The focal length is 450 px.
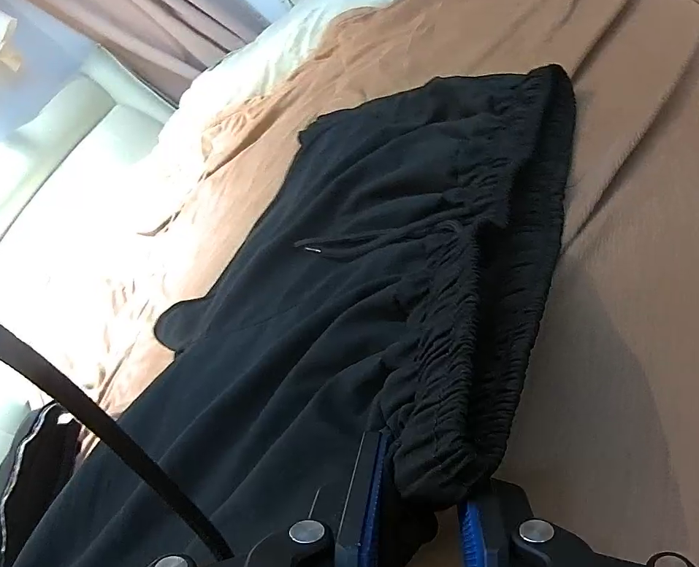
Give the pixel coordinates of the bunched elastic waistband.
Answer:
(483, 344)

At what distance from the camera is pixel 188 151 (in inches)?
42.01

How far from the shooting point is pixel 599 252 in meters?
0.198

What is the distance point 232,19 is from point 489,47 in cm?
144.7

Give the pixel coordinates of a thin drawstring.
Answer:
(374, 241)

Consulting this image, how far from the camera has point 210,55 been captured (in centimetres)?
158.9

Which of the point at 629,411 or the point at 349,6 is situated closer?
the point at 629,411

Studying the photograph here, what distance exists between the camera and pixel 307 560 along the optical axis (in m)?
0.067

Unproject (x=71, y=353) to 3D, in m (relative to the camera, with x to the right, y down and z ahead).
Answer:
(-0.599, 0.129, 0.858)

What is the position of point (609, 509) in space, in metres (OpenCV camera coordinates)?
(0.085, 0.075, 0.124)

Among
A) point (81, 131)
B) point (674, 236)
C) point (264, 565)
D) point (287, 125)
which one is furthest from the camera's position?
point (81, 131)

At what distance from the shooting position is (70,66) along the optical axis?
1386mm

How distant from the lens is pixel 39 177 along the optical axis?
1.265 metres

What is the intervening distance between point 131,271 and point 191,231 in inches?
7.82

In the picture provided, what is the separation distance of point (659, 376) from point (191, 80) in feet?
6.209

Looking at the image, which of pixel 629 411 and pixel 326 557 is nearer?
pixel 326 557

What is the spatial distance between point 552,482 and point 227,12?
5.837ft

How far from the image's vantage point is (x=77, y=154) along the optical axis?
137.8 cm

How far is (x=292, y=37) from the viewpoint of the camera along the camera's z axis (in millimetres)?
975
